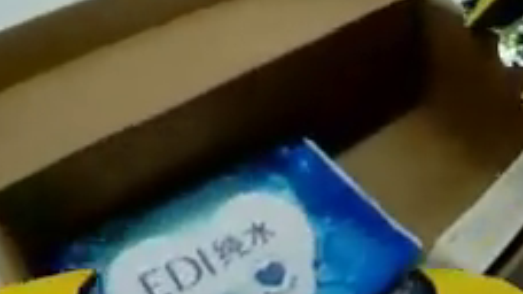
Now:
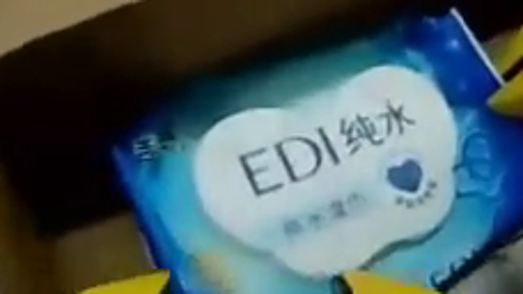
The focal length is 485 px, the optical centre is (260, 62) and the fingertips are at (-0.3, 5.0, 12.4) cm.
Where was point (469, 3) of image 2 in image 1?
[343, 114]
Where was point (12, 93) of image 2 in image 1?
[17, 213]
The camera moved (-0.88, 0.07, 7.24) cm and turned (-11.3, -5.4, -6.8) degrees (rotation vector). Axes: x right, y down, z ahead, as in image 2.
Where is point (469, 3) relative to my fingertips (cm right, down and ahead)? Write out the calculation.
In image 1: (343, 114)
Lens distortion: too large to triangulate
Depth: about 24.2 cm
Right of the camera: about 11.2 cm
Down from the camera: about -3.2 cm
Offset = (right, down, depth) - fingertips = (11.2, -3.2, 24.2) - (-0.3, 5.0, 12.4) = (11.5, -8.2, 11.8) cm
Between the fingers? no
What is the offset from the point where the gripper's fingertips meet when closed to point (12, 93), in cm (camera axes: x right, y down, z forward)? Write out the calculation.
In image 1: (17, 213)
Lens distortion: too large to triangulate
Depth: about 14.2 cm
Right of the camera: about -8.0 cm
Down from the camera: about 1.0 cm
Offset = (right, down, depth) - fingertips = (-8.0, 1.0, 14.2) - (-0.3, 5.0, 12.4) = (-7.7, -4.0, 1.8) cm
Between the fingers? no
